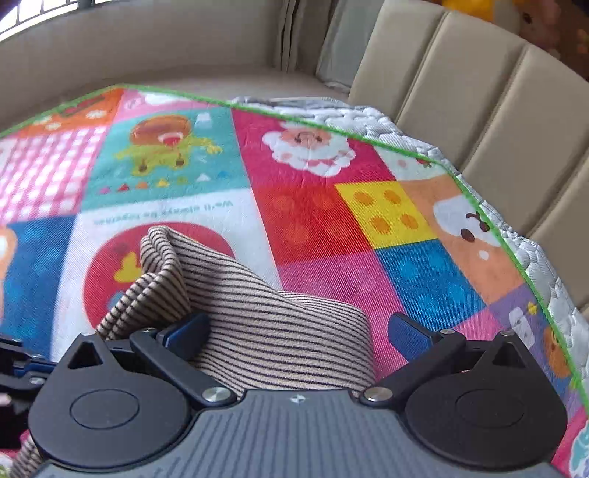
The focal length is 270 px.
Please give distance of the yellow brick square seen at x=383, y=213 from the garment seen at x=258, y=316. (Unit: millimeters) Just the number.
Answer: 214
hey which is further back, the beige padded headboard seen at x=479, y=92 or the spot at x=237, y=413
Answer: beige padded headboard seen at x=479, y=92
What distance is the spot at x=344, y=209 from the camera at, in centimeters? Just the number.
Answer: 28
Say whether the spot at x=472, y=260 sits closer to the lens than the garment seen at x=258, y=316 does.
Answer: no
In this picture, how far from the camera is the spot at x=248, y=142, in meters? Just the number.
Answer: 0.33
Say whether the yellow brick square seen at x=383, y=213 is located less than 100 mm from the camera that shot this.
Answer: no
